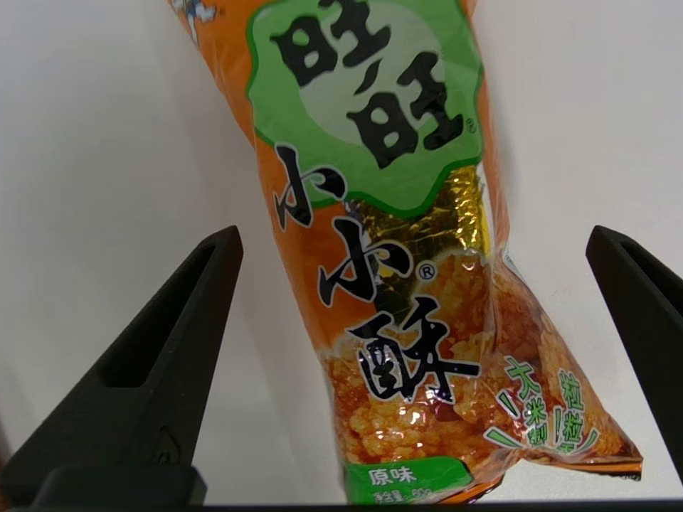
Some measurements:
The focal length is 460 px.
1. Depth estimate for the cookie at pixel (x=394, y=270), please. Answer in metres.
0.124 m
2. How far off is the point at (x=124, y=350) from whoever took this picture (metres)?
0.083 m
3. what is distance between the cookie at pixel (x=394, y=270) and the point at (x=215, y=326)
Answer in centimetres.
4.8 cm
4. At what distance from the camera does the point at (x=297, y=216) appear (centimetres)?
13.1 cm
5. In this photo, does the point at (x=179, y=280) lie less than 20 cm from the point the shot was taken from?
yes
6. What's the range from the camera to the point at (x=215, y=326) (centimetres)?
10.4 cm
